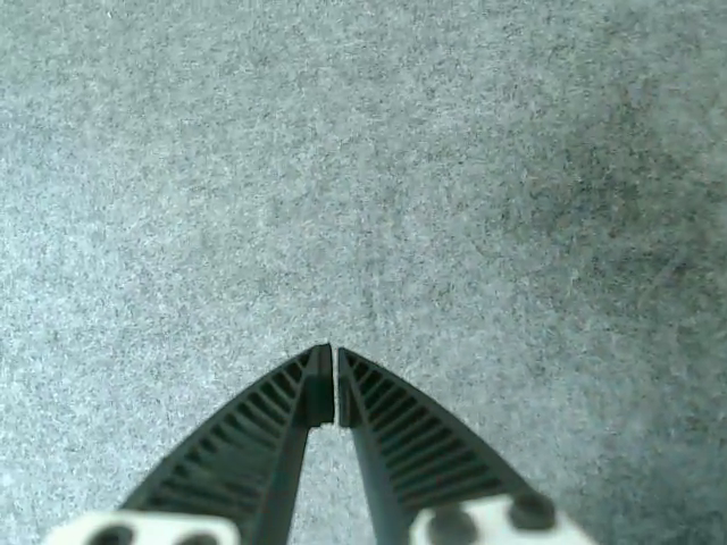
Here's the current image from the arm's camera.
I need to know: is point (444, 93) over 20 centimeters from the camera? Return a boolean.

True

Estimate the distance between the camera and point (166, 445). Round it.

32 centimeters.

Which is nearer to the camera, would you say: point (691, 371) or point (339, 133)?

Point (691, 371).

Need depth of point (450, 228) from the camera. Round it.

29 centimeters.

